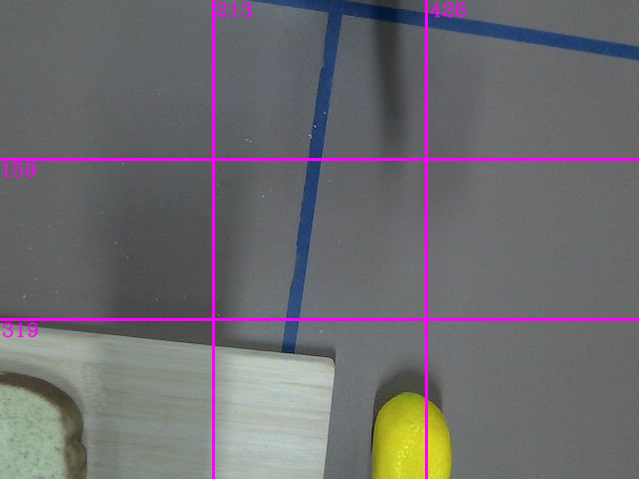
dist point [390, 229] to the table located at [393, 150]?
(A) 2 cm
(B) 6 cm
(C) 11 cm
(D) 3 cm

(B) 6 cm

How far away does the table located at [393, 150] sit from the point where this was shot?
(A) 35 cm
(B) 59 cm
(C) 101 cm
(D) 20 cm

(A) 35 cm

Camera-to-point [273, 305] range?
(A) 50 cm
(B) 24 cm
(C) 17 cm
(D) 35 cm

(D) 35 cm

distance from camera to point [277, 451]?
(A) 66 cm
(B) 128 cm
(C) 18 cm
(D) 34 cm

(D) 34 cm

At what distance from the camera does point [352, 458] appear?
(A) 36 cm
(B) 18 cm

(A) 36 cm

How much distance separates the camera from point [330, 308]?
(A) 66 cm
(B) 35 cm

(B) 35 cm

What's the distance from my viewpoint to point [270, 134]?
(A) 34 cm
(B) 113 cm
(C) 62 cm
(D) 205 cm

(A) 34 cm

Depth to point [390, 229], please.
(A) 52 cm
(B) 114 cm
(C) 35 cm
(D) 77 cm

(C) 35 cm

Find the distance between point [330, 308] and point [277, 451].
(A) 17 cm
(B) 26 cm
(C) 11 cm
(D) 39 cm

(C) 11 cm

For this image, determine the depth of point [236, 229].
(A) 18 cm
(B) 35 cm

(B) 35 cm

